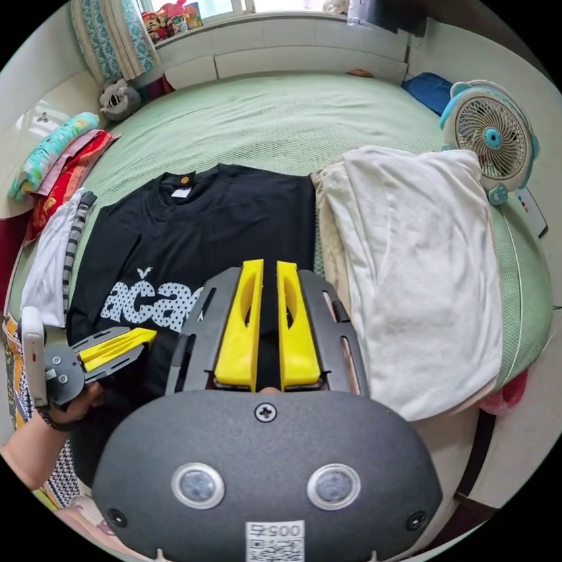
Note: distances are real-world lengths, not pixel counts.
| distance between pixel (403,360) and pixel (434,315) | 51 millimetres |
| pixel (434,315) z-depth | 139 millimetres |
| further back: pixel (403,360) or pixel (329,268) | Pixel (329,268) |
| pixel (279,189) depth estimate | 303 millimetres |
| est. distance pixel (279,189) to pixel (290,348) | 297 millimetres |
| pixel (325,366) depth | 65 millimetres |
| pixel (290,348) camera range | 72 millimetres |
